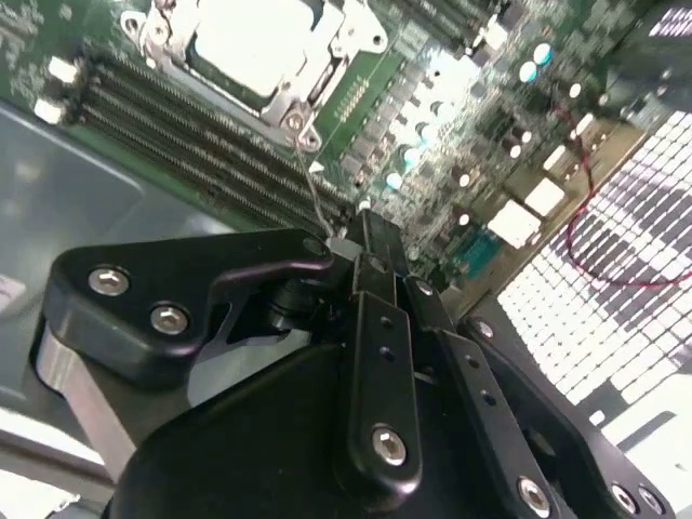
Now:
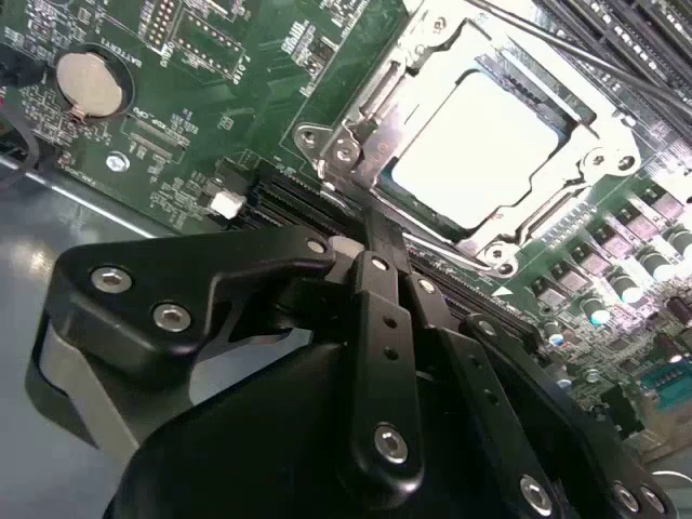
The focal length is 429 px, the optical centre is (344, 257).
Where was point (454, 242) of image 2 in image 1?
[258, 112]
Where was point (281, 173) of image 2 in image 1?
[116, 57]
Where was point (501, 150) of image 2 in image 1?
[273, 25]
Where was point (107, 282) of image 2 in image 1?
on the gripper
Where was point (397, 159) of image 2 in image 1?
[196, 33]
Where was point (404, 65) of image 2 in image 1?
out of view
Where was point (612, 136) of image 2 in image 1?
[359, 17]
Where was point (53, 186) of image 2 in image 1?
out of view
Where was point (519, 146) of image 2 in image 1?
[286, 21]
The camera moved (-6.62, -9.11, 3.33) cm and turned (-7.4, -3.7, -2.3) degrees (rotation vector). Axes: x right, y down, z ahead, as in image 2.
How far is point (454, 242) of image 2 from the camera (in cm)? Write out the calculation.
Same point in image 1: (258, 112)
Lens distortion: small
Corrected for the turn = (258, 112) rotated by (7.4, 3.7, 2.3) degrees = (290, 46)
Parallax in y = 46 - 242 = -196 px
Pixels from centre = 46 - 257 = -211 px
Depth = (focal length * move down - pixels from centre * move ahead) / parallax = (429 * (-9.11) - (-211) * 3.33) / (-196) = (-3908.19 - (-702.63)) / (-196) = -3205.56 / (-196) = 16.4 cm
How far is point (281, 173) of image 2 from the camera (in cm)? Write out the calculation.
Same point in image 1: (116, 57)
Lens distortion: small
Corrected for the turn = (116, 57) rotated by (7.4, 3.7, 2.3) degrees = (145, -16)
Parallax in y = -16 - 173 = -189 px
Pixels from centre = -16 - 257 = -273 px
Depth = (focal length * move down - pixels from centre * move ahead) / parallax = (429 * (-9.11) - (-273) * 3.33) / (-189) = (-3908.19 - (-909.09)) / (-189) = -2999.1 / (-189) = 15.9 cm
